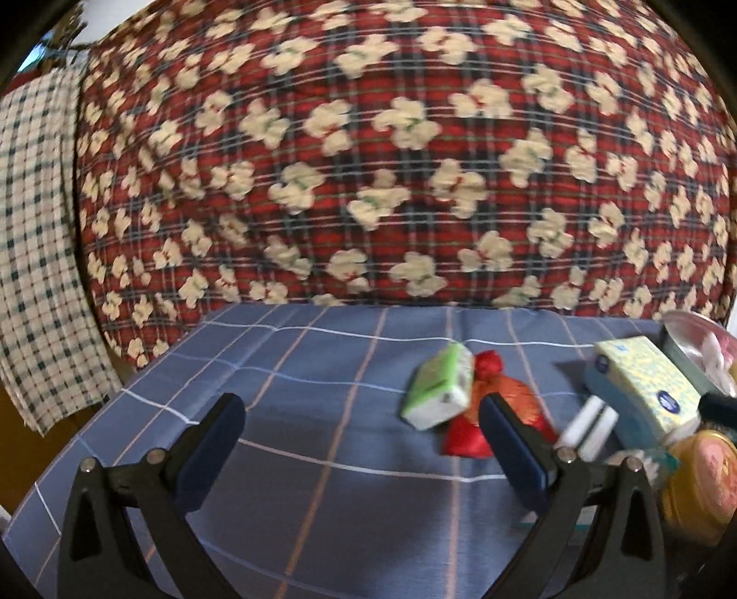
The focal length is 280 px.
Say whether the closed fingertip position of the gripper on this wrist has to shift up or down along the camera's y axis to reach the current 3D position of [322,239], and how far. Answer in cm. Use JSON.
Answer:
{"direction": "up", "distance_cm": 13.9}

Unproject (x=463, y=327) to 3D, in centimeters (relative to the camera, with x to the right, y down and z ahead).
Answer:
(13.4, 1.6, 34.9)

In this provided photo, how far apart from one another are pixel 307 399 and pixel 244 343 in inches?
5.68

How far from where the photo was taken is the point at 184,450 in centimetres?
6.7

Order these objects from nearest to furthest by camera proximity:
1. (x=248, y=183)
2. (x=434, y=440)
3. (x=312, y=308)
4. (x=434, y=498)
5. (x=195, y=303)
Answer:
1. (x=434, y=498)
2. (x=434, y=440)
3. (x=248, y=183)
4. (x=312, y=308)
5. (x=195, y=303)

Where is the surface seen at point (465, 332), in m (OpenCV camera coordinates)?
(0.133, 0.022, 0.338)

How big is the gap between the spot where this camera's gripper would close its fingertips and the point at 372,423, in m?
0.102

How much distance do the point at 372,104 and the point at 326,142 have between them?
7.7cm

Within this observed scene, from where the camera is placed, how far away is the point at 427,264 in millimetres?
368

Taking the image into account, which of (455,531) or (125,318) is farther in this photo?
(125,318)

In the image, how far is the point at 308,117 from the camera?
0.959 feet

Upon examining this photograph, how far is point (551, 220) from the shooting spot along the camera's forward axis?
0.301m

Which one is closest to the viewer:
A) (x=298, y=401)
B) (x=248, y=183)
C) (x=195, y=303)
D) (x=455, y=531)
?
(x=455, y=531)

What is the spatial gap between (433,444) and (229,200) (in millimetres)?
406

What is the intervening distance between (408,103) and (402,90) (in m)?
0.021

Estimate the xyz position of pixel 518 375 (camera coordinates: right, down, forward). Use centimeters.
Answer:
(16.4, 6.2, 25.4)

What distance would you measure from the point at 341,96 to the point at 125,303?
0.651 meters

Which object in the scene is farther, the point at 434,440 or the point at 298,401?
the point at 298,401

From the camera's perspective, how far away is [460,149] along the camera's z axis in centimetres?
28.1

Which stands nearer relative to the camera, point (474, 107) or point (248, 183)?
point (474, 107)

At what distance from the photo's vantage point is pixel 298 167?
327 mm

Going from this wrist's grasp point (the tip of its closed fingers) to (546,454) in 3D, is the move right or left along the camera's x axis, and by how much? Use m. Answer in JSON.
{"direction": "right", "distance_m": 0.057}

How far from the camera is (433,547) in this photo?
0.387 ft

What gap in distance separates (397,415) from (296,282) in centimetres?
28.8

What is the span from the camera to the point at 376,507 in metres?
0.149

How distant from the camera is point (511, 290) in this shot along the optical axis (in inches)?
14.47

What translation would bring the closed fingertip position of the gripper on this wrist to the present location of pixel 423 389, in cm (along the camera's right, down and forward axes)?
(4.9, 2.3, 8.1)
